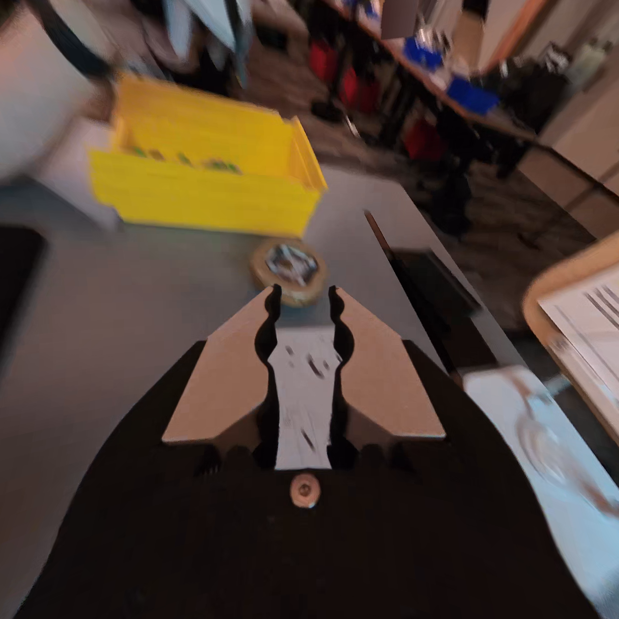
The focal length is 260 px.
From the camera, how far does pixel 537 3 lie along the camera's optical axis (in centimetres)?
213.8

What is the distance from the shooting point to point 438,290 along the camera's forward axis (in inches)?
17.03

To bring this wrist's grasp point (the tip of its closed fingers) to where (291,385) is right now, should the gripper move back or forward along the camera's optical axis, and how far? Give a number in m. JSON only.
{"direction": "forward", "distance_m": 0.146}

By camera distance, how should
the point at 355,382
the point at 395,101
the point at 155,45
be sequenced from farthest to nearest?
the point at 395,101 → the point at 155,45 → the point at 355,382

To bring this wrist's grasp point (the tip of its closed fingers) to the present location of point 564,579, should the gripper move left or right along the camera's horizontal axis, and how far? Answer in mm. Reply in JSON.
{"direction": "right", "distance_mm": 44}

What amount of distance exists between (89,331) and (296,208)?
302mm

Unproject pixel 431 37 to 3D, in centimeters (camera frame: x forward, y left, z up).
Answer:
(217.2, -101.8, 227.7)

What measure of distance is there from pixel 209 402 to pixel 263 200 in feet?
1.162

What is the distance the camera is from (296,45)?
4326 mm

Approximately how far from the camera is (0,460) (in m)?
0.199

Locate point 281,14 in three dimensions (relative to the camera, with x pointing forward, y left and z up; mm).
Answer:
(1180, 125, 1341)

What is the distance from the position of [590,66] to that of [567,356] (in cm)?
782.9

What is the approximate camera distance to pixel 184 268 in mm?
347

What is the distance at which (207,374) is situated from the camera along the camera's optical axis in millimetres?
80

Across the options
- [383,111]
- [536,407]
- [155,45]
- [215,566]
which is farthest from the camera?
[383,111]

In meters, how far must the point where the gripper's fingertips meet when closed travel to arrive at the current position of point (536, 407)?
0.435

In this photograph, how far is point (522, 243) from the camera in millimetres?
2537

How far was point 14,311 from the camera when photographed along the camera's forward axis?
0.253 m

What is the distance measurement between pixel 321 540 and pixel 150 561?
0.028 meters

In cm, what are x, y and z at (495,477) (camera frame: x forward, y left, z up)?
(5.5, -4.0, -3.6)

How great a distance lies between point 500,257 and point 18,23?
277.3 cm

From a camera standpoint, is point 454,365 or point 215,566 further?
point 454,365

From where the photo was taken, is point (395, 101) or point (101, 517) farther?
point (395, 101)

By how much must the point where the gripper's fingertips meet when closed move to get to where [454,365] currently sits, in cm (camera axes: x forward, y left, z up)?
(23.9, -22.1, -9.8)

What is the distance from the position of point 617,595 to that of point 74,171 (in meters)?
0.846

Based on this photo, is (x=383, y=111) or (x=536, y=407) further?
(x=383, y=111)

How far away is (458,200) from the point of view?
2056mm
